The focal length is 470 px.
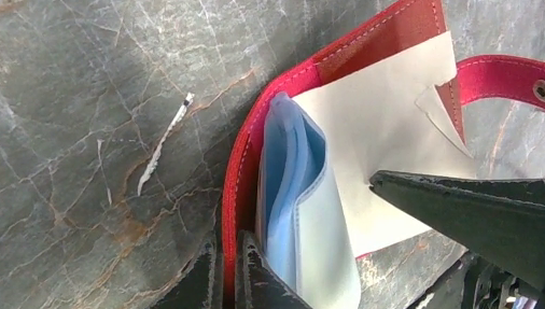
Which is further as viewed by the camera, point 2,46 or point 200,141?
point 200,141

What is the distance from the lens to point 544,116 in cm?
42.2

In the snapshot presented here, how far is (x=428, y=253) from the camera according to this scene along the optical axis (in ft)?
0.995

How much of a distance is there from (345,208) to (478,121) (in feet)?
0.538

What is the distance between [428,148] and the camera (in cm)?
19.1

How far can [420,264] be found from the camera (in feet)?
0.981

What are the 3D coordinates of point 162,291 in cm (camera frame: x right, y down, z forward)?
(-3.7, 4.6, 15.0)

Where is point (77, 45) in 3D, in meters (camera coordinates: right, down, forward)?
(-0.049, -0.027, 0.115)

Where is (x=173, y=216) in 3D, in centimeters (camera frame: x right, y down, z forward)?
(-3.2, 2.0, 14.8)

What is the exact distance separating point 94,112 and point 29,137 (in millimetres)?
18

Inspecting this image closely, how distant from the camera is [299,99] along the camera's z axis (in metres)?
0.172

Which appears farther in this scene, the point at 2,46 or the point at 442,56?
the point at 442,56

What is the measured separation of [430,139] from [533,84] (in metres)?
0.047

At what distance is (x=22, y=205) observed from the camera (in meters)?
0.112

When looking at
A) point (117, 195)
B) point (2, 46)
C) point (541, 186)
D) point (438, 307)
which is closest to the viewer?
point (2, 46)

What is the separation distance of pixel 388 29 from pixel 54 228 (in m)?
0.132

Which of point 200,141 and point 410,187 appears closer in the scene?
point 200,141

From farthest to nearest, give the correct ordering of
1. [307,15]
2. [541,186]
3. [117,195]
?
1. [307,15]
2. [541,186]
3. [117,195]

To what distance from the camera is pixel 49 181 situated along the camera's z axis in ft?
0.380

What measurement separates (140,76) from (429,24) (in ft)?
0.366

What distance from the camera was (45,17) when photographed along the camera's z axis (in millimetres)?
108

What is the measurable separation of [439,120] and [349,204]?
4.8 cm

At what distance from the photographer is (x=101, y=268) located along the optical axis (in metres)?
0.132
